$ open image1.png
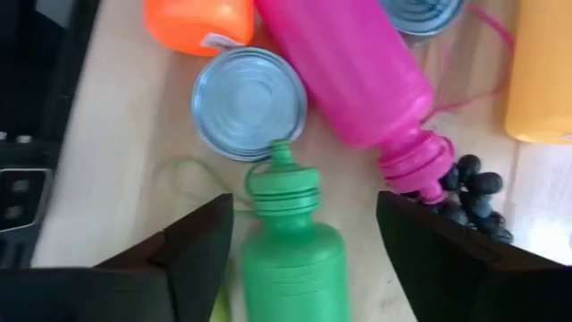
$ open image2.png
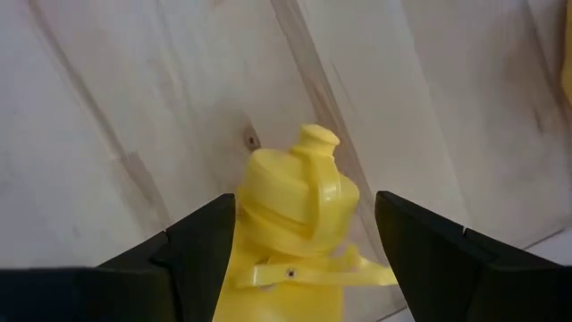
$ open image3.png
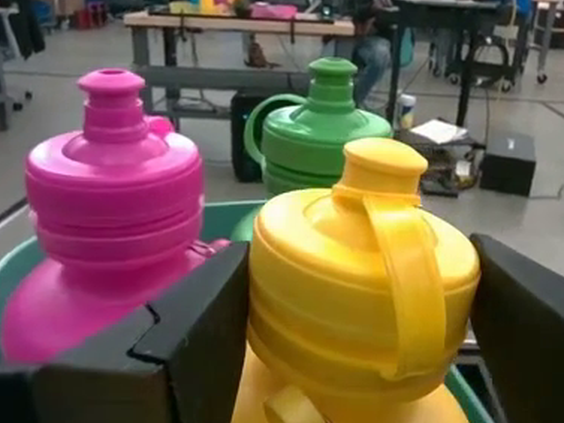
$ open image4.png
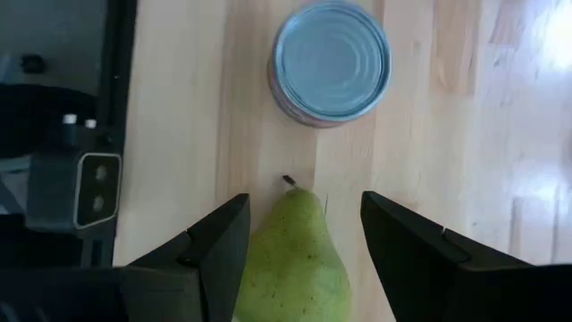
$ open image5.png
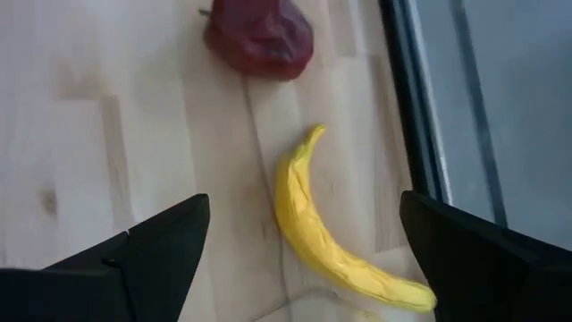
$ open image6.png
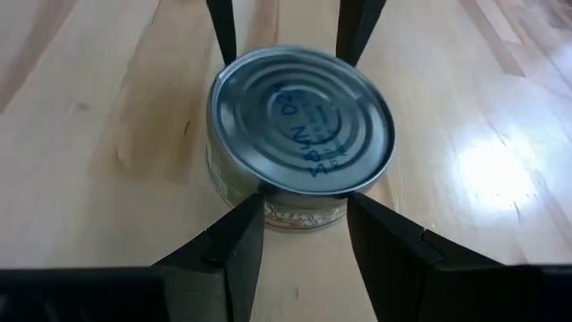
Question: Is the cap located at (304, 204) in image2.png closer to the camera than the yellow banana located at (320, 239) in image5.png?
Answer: yes

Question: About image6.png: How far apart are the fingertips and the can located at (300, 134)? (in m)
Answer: about 0.029 meters

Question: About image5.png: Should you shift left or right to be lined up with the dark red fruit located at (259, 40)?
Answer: left

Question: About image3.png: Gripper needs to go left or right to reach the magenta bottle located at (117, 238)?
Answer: left

